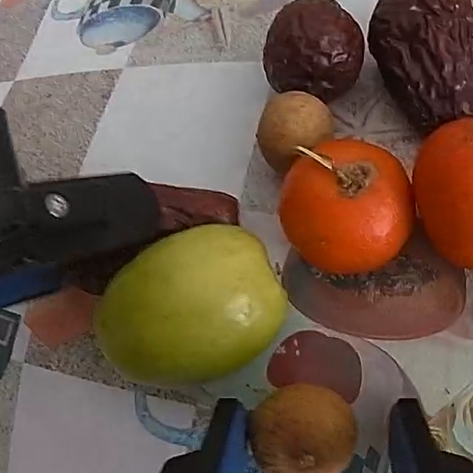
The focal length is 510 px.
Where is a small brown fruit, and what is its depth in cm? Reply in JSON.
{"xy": [303, 430], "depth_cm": 11.6}
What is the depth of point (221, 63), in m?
0.177
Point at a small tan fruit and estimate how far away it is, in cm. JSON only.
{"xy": [294, 117], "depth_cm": 13.6}
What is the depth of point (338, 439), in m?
0.117
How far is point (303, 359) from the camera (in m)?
0.140
